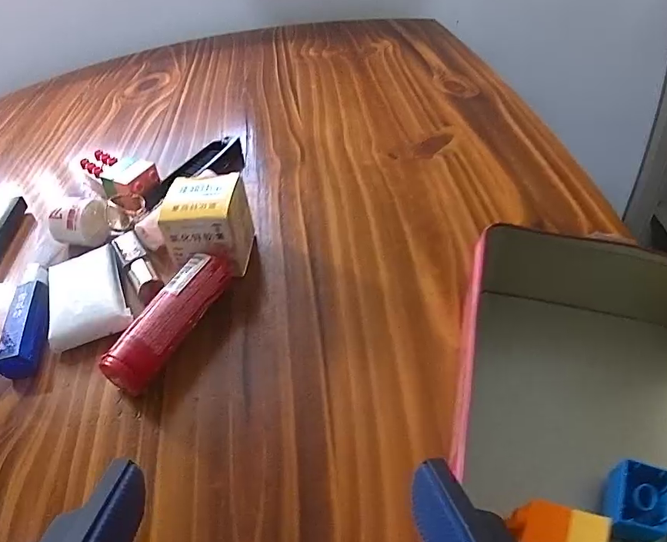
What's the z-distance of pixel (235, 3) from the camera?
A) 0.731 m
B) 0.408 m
A) 0.731 m
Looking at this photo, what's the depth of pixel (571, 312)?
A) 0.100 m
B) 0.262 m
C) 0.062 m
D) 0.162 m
B) 0.262 m
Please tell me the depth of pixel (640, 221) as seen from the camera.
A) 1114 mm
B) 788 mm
A) 1114 mm
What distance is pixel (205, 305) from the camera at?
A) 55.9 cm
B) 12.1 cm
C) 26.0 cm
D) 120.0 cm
C) 26.0 cm
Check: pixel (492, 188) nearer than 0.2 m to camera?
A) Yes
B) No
B) No
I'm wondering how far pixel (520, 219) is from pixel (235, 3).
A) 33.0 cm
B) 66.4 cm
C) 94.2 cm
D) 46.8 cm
B) 66.4 cm
